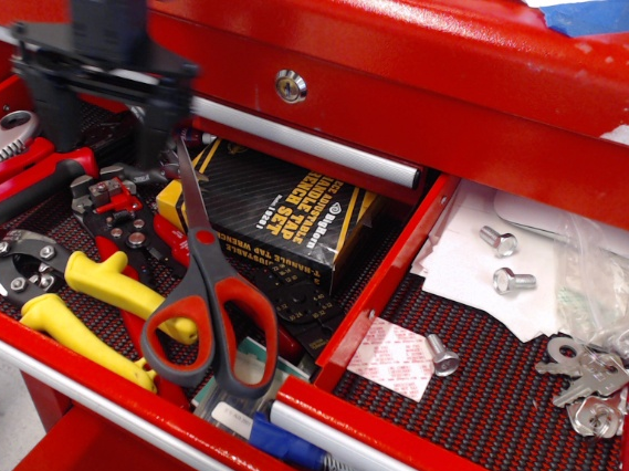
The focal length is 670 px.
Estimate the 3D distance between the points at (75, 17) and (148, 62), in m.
0.04
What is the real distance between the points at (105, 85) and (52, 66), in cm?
3.1
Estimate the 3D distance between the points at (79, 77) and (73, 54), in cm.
1.9
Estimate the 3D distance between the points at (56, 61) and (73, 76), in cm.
1.7
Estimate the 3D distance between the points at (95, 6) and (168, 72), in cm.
4.6
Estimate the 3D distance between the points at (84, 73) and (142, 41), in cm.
3.6
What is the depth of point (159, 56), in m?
0.35
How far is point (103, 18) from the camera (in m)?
0.32
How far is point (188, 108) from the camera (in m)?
0.36
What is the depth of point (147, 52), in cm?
34.7
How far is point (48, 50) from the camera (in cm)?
34.3
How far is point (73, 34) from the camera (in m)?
0.33
